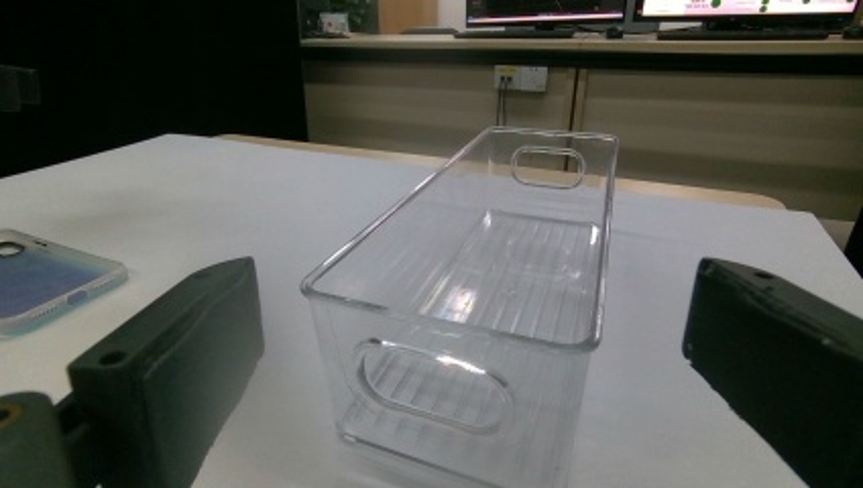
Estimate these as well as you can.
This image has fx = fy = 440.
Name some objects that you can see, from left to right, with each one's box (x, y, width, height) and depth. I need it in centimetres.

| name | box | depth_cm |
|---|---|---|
| blue phone case | [0, 230, 128, 108] | 30.2 |
| clear plastic bin | [301, 128, 316, 360] | 13.8 |
| white power outlet | [493, 65, 55, 27] | 143.8 |

